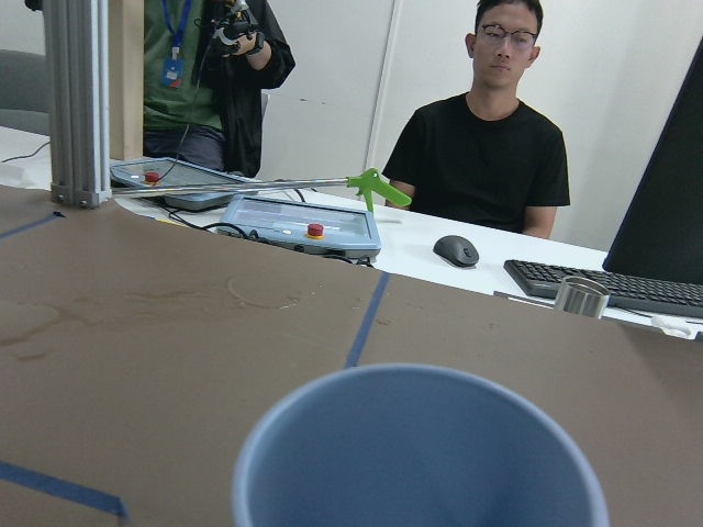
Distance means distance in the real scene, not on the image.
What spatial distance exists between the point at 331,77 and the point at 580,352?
216.7 cm

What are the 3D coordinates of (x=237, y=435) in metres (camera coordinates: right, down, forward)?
(-0.074, 0.111, 0.325)

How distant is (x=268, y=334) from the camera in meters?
0.445

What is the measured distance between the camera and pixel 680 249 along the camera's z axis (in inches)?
25.39

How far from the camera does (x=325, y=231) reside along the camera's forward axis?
0.953 metres

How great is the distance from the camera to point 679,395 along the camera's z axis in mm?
460

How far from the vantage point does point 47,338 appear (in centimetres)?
38.6

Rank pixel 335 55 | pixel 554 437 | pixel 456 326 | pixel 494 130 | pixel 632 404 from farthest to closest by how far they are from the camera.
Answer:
pixel 335 55, pixel 494 130, pixel 456 326, pixel 632 404, pixel 554 437

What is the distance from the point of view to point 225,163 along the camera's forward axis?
1633 mm

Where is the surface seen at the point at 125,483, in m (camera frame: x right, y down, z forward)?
(-0.124, 0.121, 0.277)

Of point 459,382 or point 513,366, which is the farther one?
point 513,366

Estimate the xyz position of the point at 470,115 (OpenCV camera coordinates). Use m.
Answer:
(0.337, -0.417, 1.452)

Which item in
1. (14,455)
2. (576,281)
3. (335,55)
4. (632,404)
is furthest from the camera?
(335,55)

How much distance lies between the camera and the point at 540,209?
1445 millimetres

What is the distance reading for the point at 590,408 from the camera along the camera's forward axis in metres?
0.418

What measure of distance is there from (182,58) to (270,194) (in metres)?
0.678

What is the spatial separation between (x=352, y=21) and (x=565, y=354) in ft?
7.175

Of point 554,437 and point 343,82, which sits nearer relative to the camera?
point 554,437

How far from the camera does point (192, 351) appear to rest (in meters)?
0.402

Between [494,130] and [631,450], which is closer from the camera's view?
[631,450]

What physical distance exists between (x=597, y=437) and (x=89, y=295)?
439mm

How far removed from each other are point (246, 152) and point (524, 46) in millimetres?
895

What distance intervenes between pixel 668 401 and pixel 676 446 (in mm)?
69
